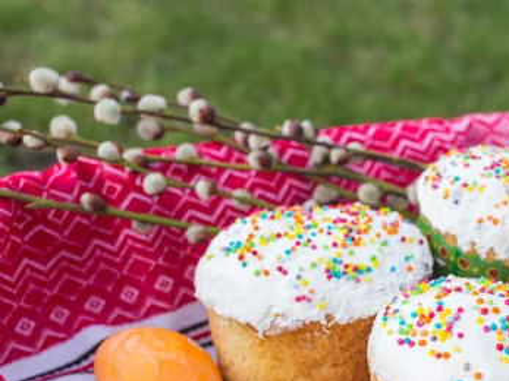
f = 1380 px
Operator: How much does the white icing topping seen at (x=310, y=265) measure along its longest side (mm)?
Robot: 101mm
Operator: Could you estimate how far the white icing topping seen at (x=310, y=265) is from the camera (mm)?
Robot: 589mm
